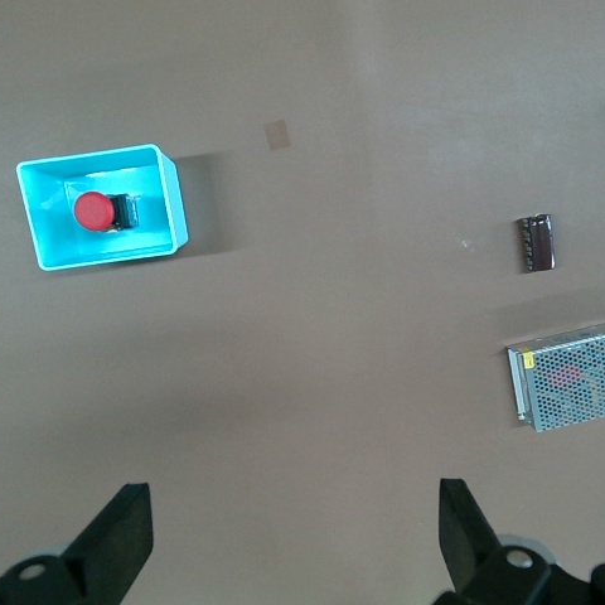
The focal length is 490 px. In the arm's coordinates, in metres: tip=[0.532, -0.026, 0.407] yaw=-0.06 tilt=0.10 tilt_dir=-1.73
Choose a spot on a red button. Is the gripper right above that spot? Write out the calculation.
Red button: at (93, 211)
Going straight down, the gripper lands at: (323, 294)
Error right in the picture: about -0.222 m
Error up in the picture: about 0.100 m
Picture right, in the arm's axes = (cos(yaw), sin(yaw)) = (cos(-0.06), sin(-0.06)) = (0.998, -0.060)
Picture up, in the arm's axes = (-sin(yaw), cos(yaw)) = (0.060, 0.998)
Move = error right * picture right + error up * picture up = -0.222 * (0.998, -0.060) + 0.100 * (0.060, 0.998) = (-0.216, 0.113) m
Goal = tip + move = (0.532, -0.026) + (-0.216, 0.113) = (0.316, 0.087) m
Length of the move = sqrt((-0.216)^2 + 0.113^2) = 0.244 m
Lined up (within 0.02 m)? 0.244 >= 0.02, so no
